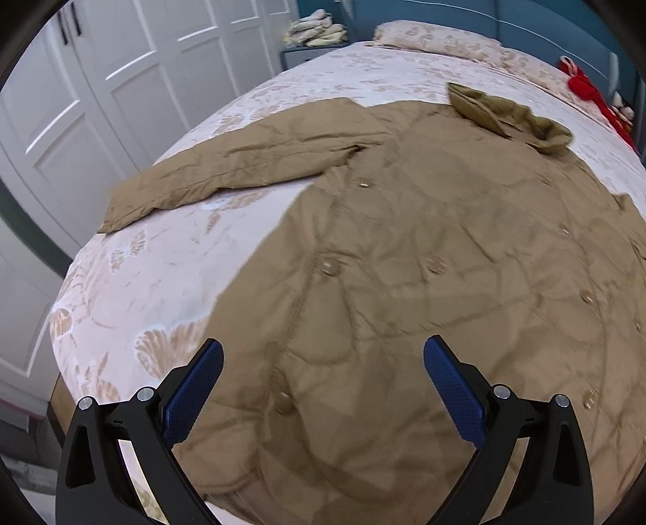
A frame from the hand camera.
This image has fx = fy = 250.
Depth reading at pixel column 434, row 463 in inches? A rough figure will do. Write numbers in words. Four inches
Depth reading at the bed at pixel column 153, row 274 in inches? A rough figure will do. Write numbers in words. Eight inches
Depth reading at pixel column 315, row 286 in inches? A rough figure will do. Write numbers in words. Seven inches
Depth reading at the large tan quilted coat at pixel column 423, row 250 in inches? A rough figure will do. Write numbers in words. Seven inches
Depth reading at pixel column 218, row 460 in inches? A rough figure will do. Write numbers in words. Four inches
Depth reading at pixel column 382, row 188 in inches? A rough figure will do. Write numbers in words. Eight inches
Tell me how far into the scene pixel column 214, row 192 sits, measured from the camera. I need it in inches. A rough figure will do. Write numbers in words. Eleven inches
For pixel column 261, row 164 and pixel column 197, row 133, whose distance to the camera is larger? Pixel column 197, row 133
